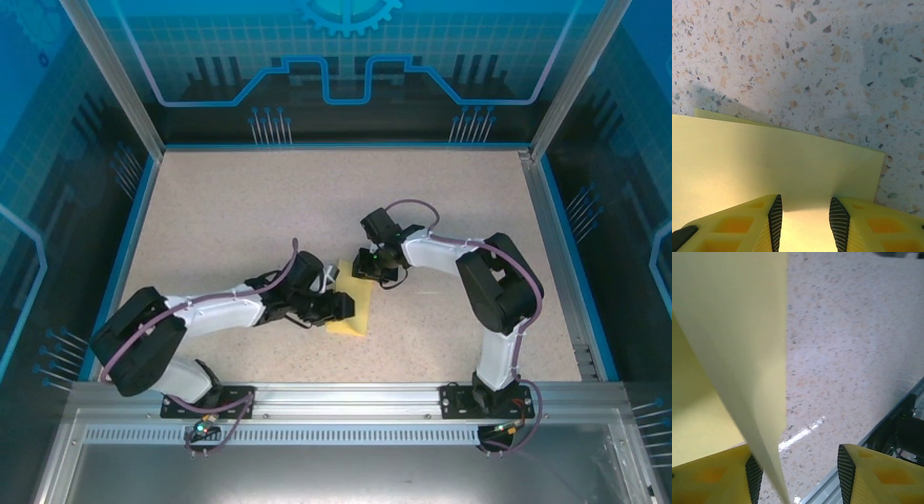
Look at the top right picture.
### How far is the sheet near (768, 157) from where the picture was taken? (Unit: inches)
roughly 3.8 in

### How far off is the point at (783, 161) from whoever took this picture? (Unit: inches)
roughly 3.7 in

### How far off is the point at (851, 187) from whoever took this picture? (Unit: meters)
roughly 0.084 m

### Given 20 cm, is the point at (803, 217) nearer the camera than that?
yes

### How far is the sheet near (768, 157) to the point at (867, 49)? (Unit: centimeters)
roughly 6.3 cm

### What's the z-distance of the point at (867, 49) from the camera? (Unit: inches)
roughly 2.7 in

